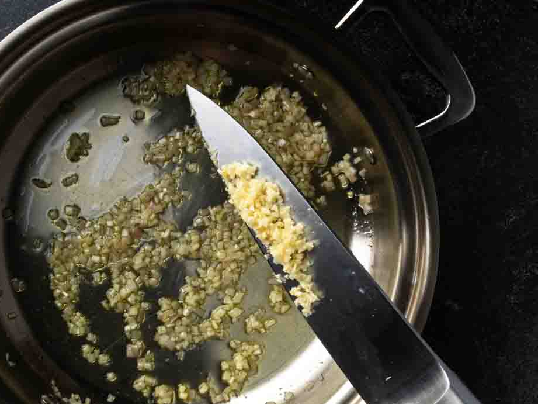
Question: Estimate how far from the lens the surface at <44, 371> is.
Answer: approximately 60.6 centimeters

Question: How much distance lies between the minced garlic seen at <272, 226> and the stainless steel pan seen at <11, 228>, point to point?
Answer: approximately 15.3 centimeters

Question: Please tell me the depth of the stainless steel pan as seen from the camera.
Answer: approximately 60.8 centimeters

Question: For this image, determine the depth of the minced garlic.
Answer: approximately 56.6 centimeters

Question: Camera-to-surface at <11, 238> range?
Answer: approximately 60.7 centimeters

